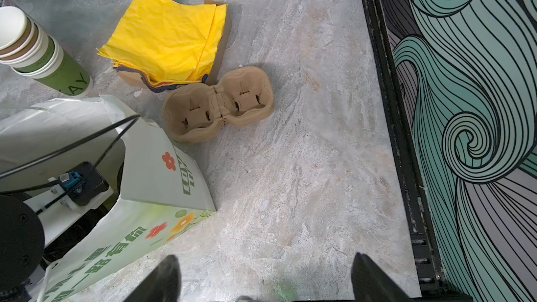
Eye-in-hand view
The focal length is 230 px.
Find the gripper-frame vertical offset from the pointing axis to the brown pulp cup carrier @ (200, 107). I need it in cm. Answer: Down: 7.4 cm
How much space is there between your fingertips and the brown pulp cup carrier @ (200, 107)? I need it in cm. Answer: Around 42.7 cm
